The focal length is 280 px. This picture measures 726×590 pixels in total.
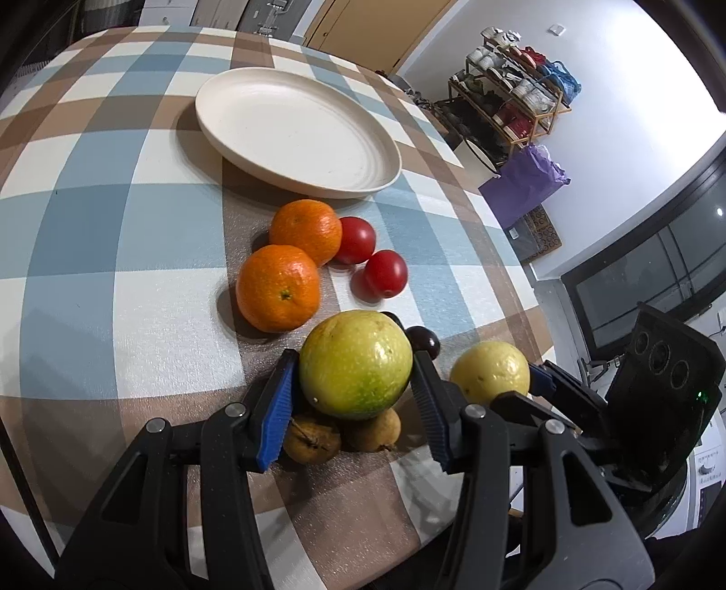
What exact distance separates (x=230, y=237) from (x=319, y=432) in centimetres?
11.6

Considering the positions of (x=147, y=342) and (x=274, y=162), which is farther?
(x=274, y=162)

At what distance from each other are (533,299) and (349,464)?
1.150ft

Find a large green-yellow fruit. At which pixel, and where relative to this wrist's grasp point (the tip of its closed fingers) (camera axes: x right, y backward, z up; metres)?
(356, 370), offset (0.001, 0.034, 0.004)

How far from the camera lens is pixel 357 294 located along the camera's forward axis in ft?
0.596

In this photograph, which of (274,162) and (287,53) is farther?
(287,53)

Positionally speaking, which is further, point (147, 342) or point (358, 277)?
point (358, 277)

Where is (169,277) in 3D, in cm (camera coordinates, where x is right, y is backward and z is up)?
(-9.6, -12.1, 0.4)

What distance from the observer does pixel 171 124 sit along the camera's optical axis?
161mm

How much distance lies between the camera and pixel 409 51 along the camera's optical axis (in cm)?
181.3

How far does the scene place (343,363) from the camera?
9.7cm

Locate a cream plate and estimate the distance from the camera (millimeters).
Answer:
(295, 127), 229 millimeters

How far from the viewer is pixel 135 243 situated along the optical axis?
0.382 ft

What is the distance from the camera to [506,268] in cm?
33.1

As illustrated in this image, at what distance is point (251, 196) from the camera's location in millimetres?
173

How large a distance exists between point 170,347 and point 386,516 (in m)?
0.147

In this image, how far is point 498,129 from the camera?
1.198 meters

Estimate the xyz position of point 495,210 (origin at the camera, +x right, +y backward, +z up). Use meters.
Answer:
(0.732, -1.292, 0.387)

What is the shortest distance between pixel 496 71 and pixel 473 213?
1431mm

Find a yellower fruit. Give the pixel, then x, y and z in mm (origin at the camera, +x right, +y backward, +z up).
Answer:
(490, 372), at (68, -124, -44)
